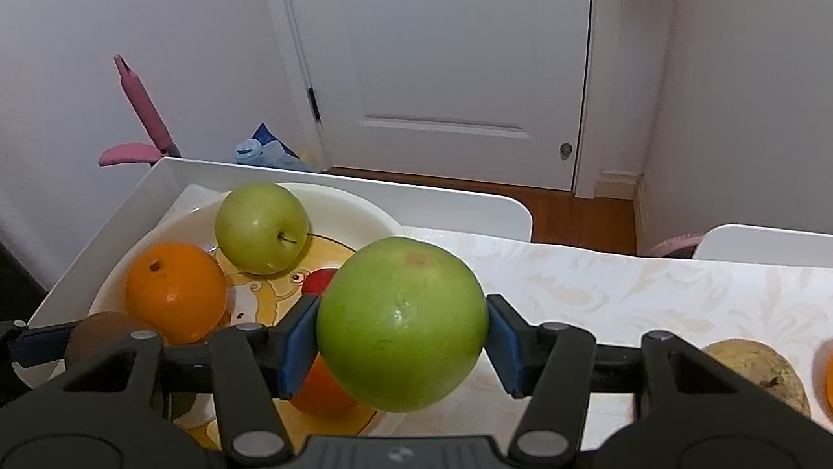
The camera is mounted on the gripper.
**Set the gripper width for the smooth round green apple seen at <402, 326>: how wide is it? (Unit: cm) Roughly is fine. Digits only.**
4

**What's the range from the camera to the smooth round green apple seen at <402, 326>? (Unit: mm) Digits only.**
113

